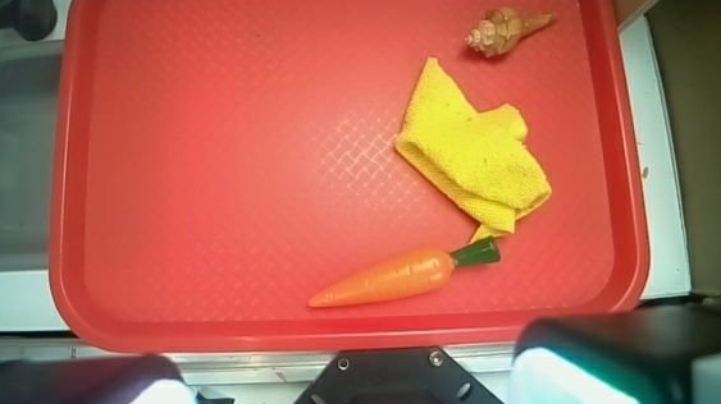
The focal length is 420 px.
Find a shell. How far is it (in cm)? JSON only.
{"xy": [506, 31], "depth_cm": 29.4}
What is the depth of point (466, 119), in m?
0.284
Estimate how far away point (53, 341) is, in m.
0.290
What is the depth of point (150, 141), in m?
0.303
